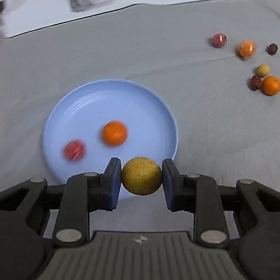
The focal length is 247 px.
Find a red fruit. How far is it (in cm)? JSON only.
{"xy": [74, 150], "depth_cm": 33.4}
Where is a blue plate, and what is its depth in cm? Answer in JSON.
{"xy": [91, 95], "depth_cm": 40.0}
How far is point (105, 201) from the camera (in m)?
0.097
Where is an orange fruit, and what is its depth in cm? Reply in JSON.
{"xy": [113, 133], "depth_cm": 34.9}
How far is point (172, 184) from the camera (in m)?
0.106
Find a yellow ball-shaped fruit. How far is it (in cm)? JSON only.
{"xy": [142, 176], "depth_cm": 12.7}
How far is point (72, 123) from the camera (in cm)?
37.4
